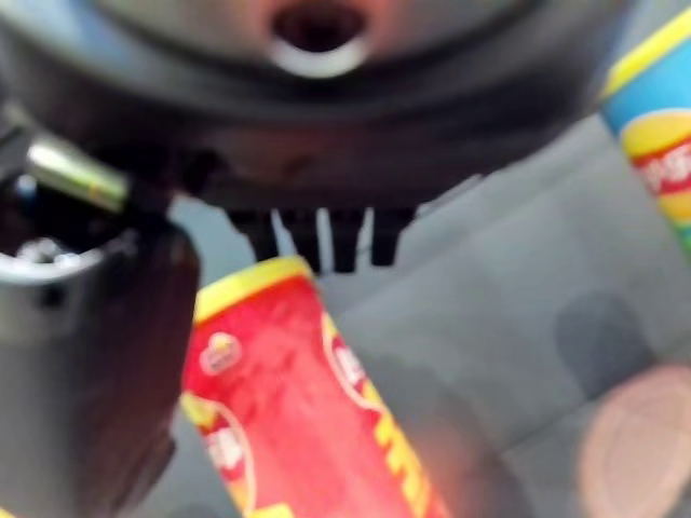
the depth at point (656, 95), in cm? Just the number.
14
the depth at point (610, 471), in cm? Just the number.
21
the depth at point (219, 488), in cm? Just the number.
30
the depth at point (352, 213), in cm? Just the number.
11
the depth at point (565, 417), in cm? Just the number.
28
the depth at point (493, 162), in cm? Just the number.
6
